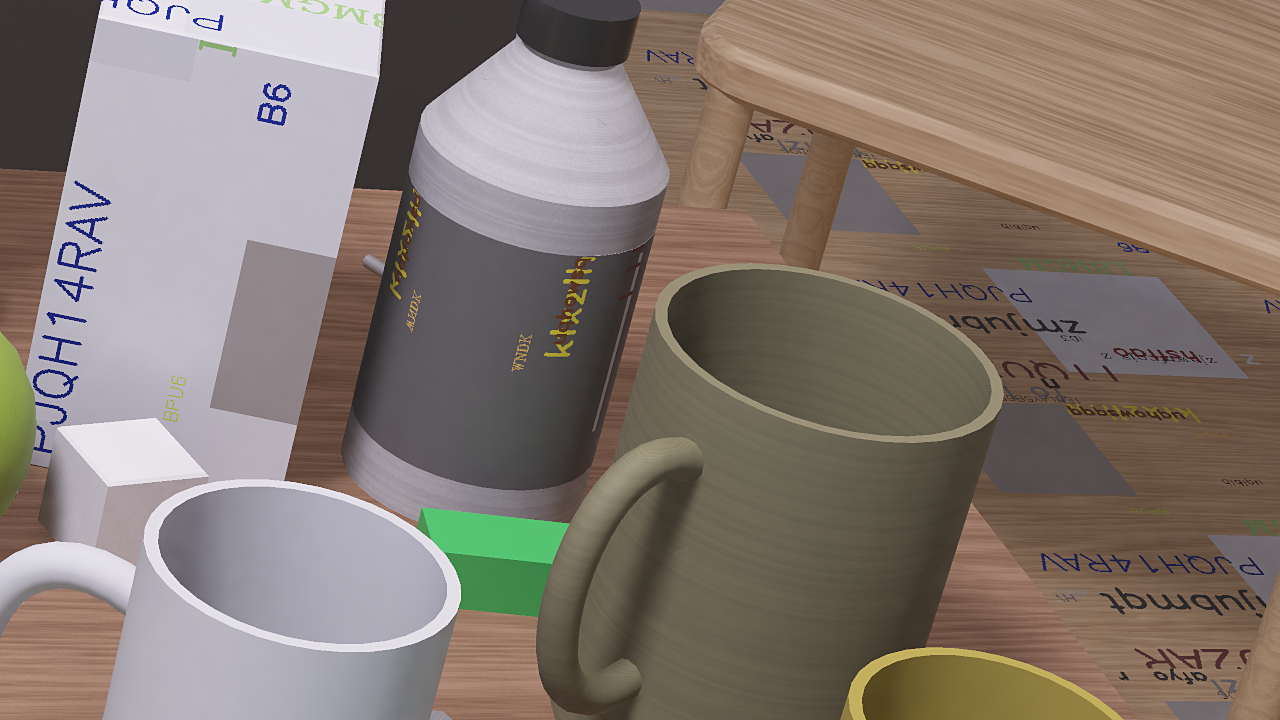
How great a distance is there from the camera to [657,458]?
3.389 feet

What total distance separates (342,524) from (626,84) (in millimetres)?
220

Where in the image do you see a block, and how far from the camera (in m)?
[113, 483], 1.096 m

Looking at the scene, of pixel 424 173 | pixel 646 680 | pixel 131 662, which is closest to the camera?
pixel 131 662

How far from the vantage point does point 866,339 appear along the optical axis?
1110 mm

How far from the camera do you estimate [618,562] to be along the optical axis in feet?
3.519

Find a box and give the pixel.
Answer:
(204, 222)

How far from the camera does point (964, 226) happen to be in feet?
11.299

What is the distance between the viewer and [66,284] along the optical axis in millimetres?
1127

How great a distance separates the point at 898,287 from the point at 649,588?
7.423 feet

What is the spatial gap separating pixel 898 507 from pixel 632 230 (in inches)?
5.40

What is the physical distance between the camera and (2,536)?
3.664 ft

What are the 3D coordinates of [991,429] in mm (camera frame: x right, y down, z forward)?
(84, 17, 1062)

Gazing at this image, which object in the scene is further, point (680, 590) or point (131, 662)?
point (680, 590)

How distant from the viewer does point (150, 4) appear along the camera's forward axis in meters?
1.107

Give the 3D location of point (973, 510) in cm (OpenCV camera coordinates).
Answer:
(9.4, 4.2, 125.6)

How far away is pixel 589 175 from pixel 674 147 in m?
2.313

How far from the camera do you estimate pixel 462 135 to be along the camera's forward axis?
1139 mm

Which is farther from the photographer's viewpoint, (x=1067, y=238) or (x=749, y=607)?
(x=1067, y=238)
